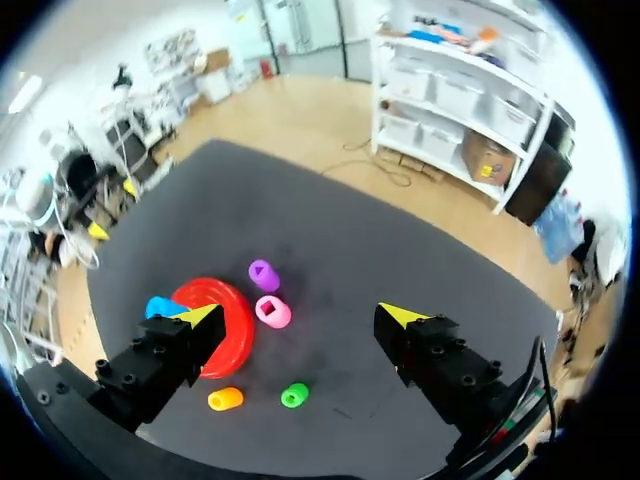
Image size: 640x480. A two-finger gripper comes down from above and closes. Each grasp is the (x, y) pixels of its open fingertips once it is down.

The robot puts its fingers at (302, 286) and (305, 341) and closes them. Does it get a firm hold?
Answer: No

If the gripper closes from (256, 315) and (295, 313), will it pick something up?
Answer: Yes

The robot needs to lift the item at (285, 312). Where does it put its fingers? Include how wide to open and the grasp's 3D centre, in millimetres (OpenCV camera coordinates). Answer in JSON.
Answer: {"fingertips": [[264, 330], [287, 297]], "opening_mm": 58, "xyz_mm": [-44, 113, 281]}

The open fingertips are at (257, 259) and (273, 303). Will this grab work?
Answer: No

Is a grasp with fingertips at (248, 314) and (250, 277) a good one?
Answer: No

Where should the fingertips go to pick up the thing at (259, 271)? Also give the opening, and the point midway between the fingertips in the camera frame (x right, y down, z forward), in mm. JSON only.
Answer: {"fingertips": [[253, 290], [279, 267]], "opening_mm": 54, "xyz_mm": [-63, 68, 314]}

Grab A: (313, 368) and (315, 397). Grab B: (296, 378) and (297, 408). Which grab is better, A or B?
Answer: B

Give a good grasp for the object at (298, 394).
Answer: [[279, 393], [314, 394]]

